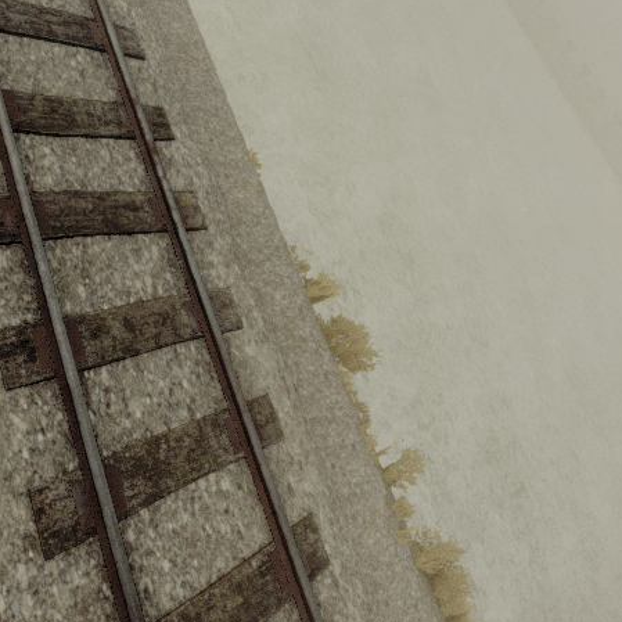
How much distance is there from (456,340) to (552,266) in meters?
7.21

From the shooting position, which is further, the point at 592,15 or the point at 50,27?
the point at 592,15

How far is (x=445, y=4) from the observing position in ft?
65.7

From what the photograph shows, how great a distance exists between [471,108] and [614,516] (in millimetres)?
13984

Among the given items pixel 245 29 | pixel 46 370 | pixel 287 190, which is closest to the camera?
pixel 46 370

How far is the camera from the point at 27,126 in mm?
4756

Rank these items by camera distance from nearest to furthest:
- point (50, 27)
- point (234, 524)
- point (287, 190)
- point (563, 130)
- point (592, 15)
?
point (234, 524) → point (50, 27) → point (287, 190) → point (563, 130) → point (592, 15)

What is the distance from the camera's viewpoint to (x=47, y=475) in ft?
12.9

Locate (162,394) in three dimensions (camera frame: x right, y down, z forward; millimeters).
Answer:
(-1552, 847, 4728)

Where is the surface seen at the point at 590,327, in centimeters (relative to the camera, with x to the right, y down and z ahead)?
(919, 48, 1471)

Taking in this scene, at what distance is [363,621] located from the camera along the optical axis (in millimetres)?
5219

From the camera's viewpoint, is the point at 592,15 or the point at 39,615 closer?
the point at 39,615

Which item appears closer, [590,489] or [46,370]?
[46,370]

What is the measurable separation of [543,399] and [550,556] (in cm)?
356

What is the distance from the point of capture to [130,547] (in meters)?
4.12

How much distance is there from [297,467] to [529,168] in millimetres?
17299

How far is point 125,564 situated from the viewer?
3846mm

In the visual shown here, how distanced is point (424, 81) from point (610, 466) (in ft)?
43.1

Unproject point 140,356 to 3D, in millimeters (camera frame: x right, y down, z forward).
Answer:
(-1793, 460, 4716)

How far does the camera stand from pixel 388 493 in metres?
6.40

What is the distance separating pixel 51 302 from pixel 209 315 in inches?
62.7

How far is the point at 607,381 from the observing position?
45.0ft

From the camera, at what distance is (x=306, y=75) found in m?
11.0
